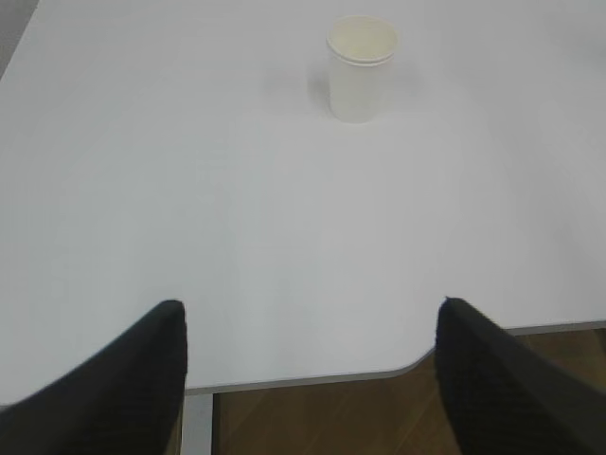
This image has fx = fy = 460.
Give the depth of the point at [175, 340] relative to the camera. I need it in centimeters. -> It's 11.0 cm away.
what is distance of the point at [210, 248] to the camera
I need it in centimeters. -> It's about 39.7 cm away.
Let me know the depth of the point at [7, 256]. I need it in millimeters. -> 390 mm.
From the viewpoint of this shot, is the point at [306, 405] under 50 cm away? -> no
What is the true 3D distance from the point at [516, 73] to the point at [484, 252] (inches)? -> approx 10.6 in
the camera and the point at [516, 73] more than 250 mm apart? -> yes
